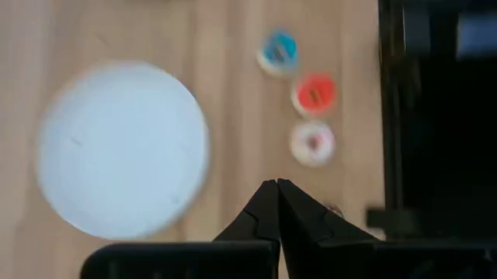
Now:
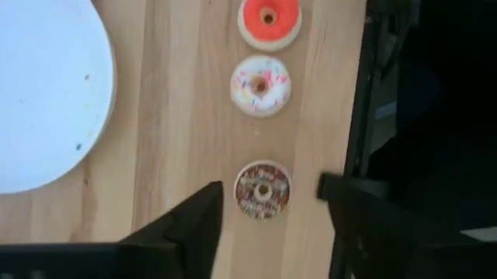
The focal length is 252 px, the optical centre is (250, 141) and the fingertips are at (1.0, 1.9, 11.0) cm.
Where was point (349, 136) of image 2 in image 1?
[384, 174]
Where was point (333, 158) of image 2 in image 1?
[374, 194]
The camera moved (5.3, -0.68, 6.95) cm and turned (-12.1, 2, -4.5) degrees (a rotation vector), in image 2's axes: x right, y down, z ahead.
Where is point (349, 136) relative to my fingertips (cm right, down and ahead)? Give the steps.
In image 1: (384, 174)
Lens distortion: small
Without the rotation = (384, 174) rotated by (12.1, -2, 4.5) degrees = (371, 130)
Shift in x = 371 - 349 = 22 px
Pixels from centre = 371 - 250 = 121 px
Depth = (focal length * move right - pixels from centre * move ahead) / shift = (252 * 5.3 - 121 * 6.95) / 22 = (1335.6 - 840.95) / 22 = 494.65 / 22 = 22.5 cm
Right of the camera = (x - centre x) * depth / focal length = (349 - 250) * 22.5 / 252 = 8.8 cm
Down from the camera = (y - centre y) * depth / focal length = (136 - 141) * 22.5 / 252 = -0.4 cm
From the fingertips = (right, down, depth) - fingertips = (8.8, -0.4, 22.5) - (1.0, 1.9, 11.0) = (7.8, -2.3, 11.5) cm
Between the fingers? no
